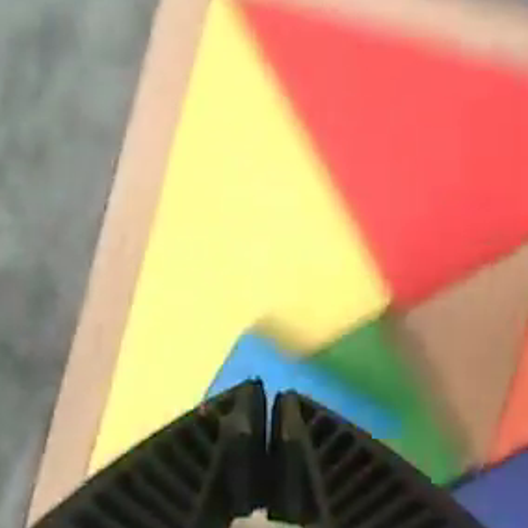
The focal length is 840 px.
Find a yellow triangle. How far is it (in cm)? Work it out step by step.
Position in the image: (257, 242)
Edge pixels: (152, 228), (386, 288)
Span in pixels = √((386 − 152)² + (288 − 228)²) = 242 px
Physical span ≈ 5.0 cm
Depth = focal length × physical span / span in pixels = 840 × 5.0 / 242 = 17.4 cm
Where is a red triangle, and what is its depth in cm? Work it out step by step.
Position in the image: (454, 155)
Edge pixels: (409, 301), (476, 59)
Span in pixels = √((476 − 409)² + (301 − 59)²) = 251 px
Physical span ≈ 5.1 cm
Depth = focal length × physical span / span in pixels = 840 × 5.1 / 251 = 17.1 cm
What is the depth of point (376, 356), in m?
0.174
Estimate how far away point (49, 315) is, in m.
0.181
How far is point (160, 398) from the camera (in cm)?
17.5
